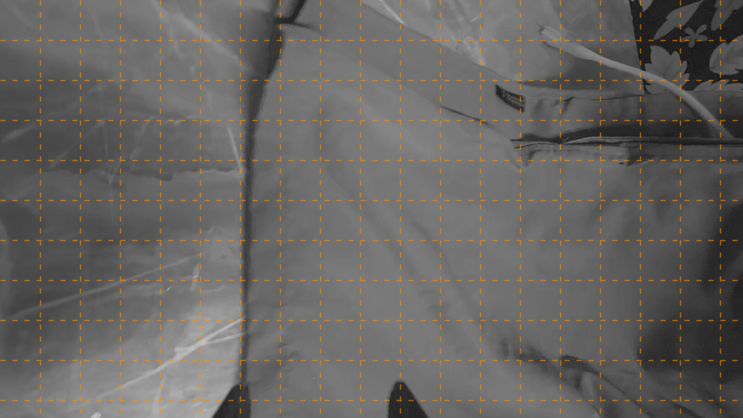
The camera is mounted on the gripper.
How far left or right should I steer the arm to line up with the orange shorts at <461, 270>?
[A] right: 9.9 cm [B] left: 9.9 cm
A
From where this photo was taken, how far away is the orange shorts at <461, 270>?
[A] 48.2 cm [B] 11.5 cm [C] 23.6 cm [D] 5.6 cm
C
